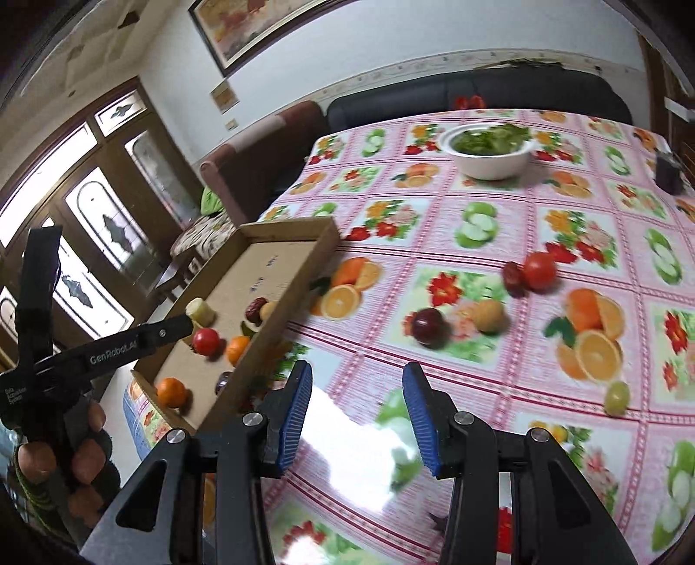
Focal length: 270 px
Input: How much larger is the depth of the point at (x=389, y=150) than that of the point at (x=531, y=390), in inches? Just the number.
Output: 12.6
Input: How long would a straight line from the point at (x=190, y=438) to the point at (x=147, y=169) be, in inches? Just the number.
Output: 137.3
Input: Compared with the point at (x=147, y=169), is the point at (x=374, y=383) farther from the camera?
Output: No.
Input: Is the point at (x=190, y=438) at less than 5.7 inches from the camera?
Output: Yes.
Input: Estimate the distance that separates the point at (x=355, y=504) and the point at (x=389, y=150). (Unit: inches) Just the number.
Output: 21.5
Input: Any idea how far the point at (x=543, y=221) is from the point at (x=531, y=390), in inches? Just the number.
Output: 7.8
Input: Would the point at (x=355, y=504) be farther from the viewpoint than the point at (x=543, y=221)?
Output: No.
